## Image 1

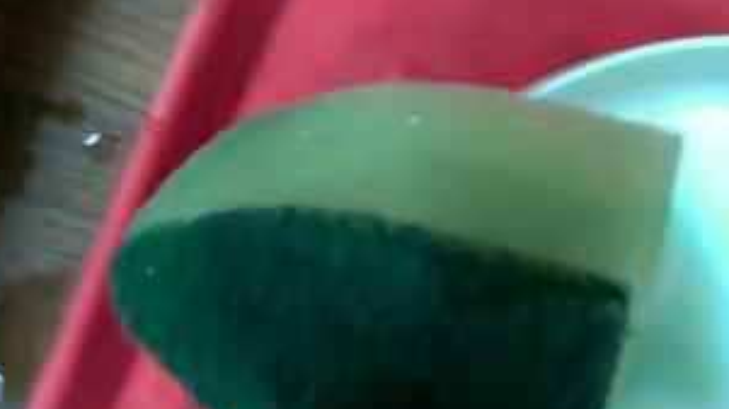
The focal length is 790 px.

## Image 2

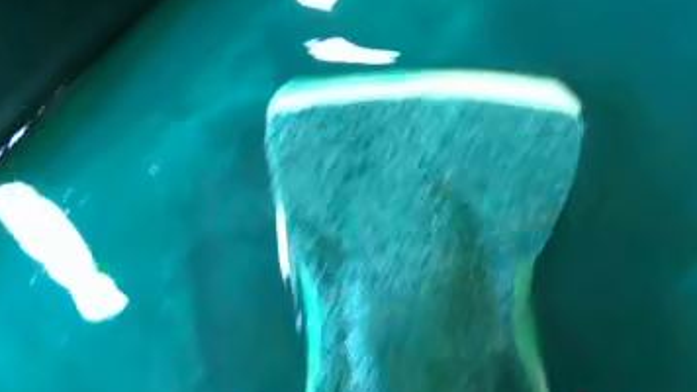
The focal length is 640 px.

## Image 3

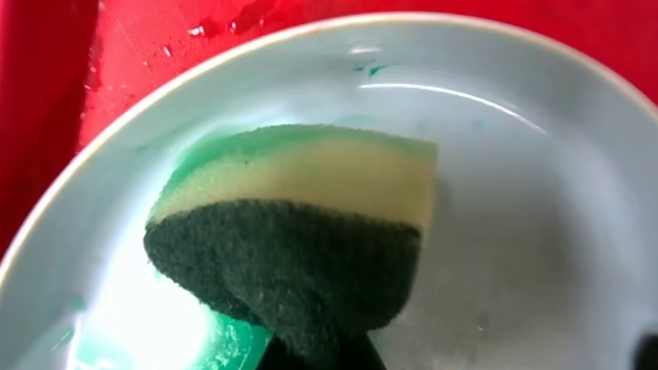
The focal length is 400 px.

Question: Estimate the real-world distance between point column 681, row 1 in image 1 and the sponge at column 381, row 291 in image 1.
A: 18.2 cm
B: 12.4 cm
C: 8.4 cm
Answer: B

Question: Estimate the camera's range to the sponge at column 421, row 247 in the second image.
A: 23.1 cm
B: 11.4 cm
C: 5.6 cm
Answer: B

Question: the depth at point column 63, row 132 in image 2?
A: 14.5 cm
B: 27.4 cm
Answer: A

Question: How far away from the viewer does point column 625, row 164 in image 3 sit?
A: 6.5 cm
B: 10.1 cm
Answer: B

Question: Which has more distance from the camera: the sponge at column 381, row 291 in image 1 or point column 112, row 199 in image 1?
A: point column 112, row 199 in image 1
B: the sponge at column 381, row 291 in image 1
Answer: A

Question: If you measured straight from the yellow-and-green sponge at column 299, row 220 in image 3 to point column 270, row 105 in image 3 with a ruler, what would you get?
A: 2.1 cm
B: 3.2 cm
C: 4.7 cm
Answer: B

